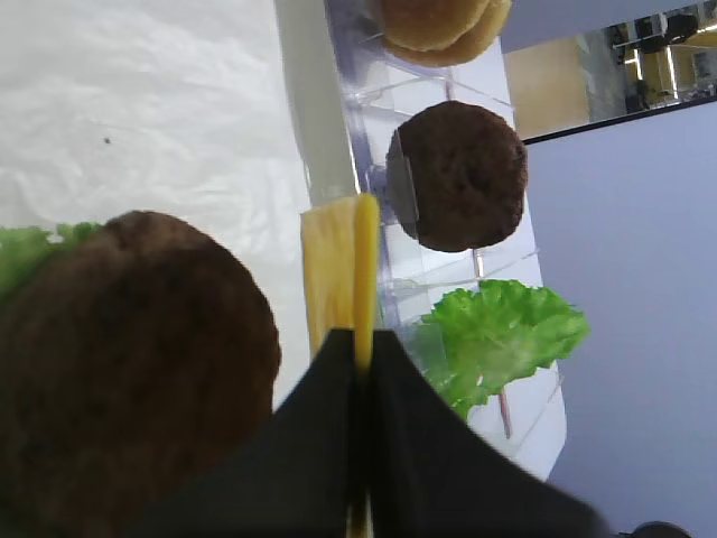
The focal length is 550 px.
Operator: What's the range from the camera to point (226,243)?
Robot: It's about 22.9 centimetres away.
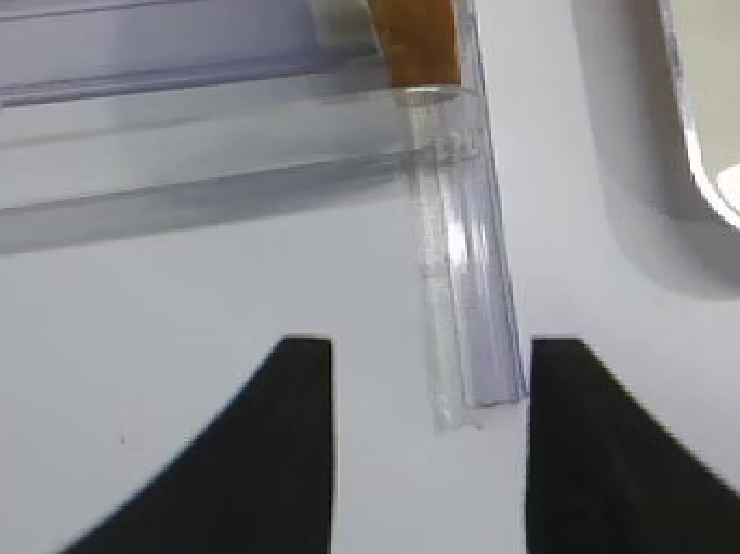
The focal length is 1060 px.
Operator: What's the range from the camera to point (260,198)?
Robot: It's about 31.8 centimetres away.
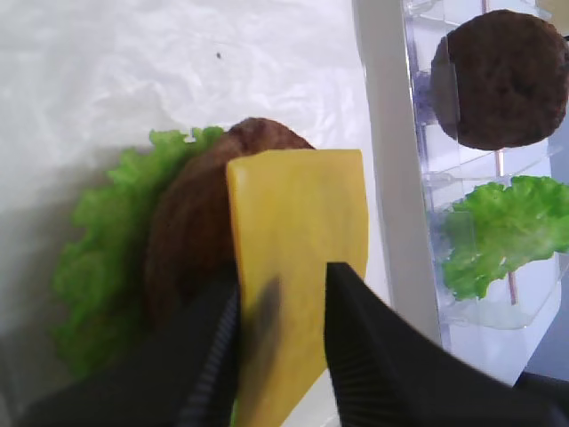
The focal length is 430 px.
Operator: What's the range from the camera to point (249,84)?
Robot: It's about 19.4 centimetres away.
